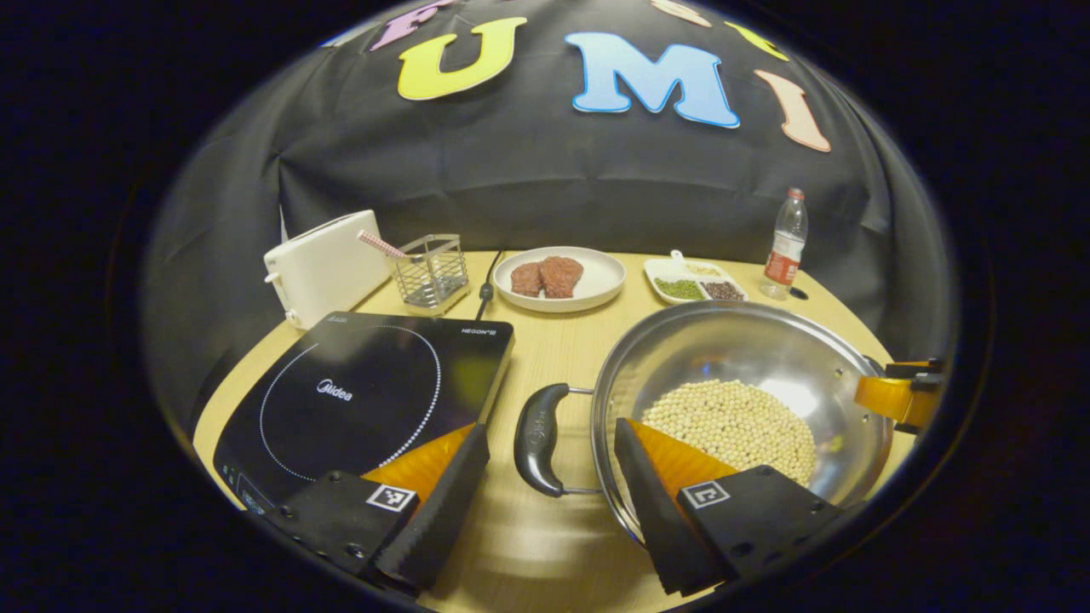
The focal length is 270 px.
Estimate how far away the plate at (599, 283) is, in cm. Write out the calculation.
Actual size: about 21.3 cm
Opposite edges: (492, 279), (624, 279)
Apparent size = 624 - 492 = 132 px
Distance from the camera = focal length * actual size / apparent size = 270 * 21.3 / 132 = 43.6 cm
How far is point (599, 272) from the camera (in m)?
0.454
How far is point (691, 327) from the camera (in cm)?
22.3
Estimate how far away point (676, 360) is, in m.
0.224
